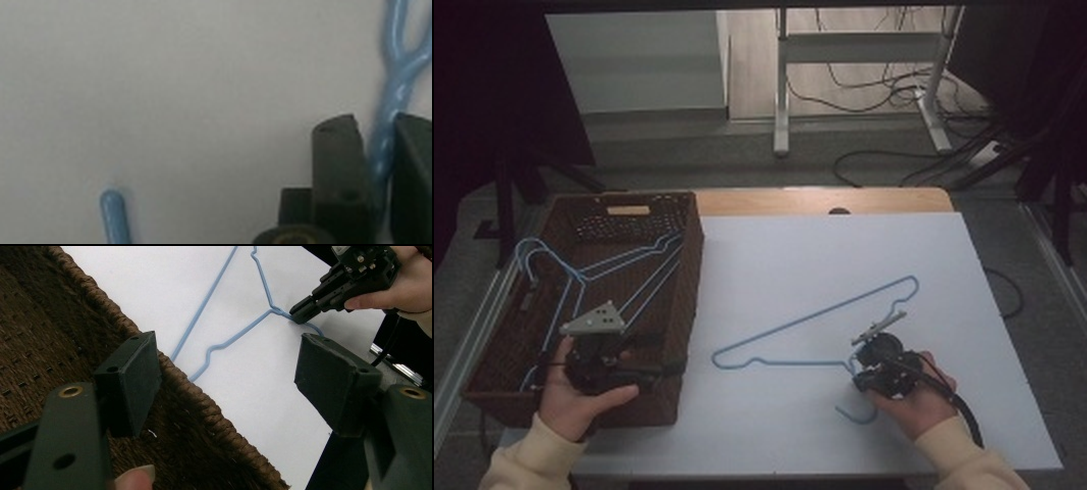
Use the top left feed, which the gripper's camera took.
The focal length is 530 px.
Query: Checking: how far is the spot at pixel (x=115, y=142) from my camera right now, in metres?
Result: Approximately 0.123 m
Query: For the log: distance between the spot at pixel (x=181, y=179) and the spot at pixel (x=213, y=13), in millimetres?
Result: Approximately 37 mm
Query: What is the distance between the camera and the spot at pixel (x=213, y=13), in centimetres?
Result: Approximately 12.0 cm
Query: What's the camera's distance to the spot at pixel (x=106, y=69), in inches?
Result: Approximately 4.9 in
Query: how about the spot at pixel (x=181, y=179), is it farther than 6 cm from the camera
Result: Yep
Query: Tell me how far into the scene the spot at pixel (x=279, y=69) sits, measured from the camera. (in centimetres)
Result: Approximately 11.5 cm
